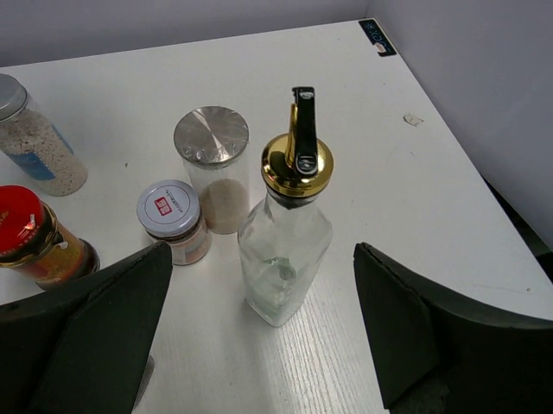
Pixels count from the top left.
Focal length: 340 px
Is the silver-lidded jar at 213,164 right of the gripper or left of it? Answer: left
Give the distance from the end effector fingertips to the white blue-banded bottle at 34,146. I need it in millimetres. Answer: 351
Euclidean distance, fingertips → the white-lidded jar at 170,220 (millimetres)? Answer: 203
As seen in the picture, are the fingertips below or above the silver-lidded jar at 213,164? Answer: below
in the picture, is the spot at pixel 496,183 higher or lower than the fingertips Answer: higher
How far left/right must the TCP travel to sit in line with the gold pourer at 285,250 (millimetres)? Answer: right by 12
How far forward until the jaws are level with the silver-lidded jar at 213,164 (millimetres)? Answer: 138
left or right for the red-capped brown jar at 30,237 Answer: left
